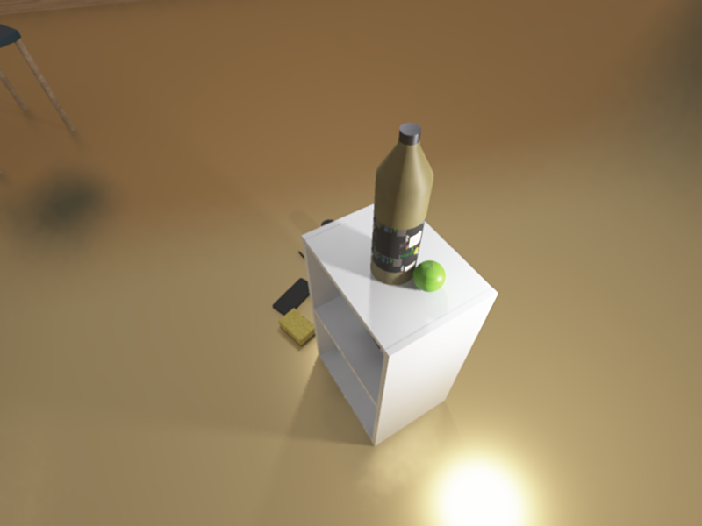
What's the z-distance of the bottle at column 400, row 208 from the camera? A rough figure will do. Answer: The distance from the camera to the bottle at column 400, row 208 is 2 ft.
What's the z-distance of the sponge at column 297, row 327 from the camera? A rough figure will do. Answer: Measured from the camera, the sponge at column 297, row 327 is 4 ft away.
Which has the larger depth value, the phone at column 292, row 297 or point column 465, row 471? Answer: Out of the phone at column 292, row 297 and point column 465, row 471, the one further from the camera is the phone at column 292, row 297.
Find which of point column 86, row 134 and point column 426, row 397 lies farther from the camera. Answer: In terms of distance to the camera, between point column 86, row 134 and point column 426, row 397 the larger belongs to point column 86, row 134.
Looking at this photo, what's the depth of point column 645, row 523? A rough figure will do. Answer: Seen from the camera, point column 645, row 523 lies at a depth of 3 ft.
